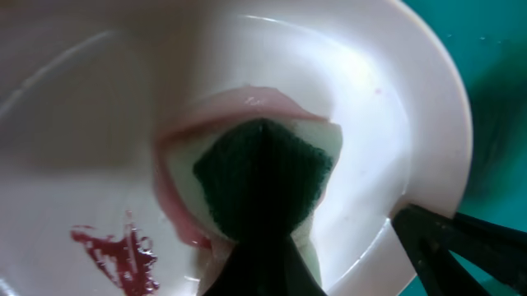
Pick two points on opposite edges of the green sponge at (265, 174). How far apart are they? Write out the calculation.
Physical size ≈ 4.2 cm
Opposite edges: (216, 224), (301, 139)
Size in the image = sqrt((301 - 216)^2 + (224 - 139)^2) = 120 px
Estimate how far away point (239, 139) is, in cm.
8.5
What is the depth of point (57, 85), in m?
0.067
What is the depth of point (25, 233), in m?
0.082
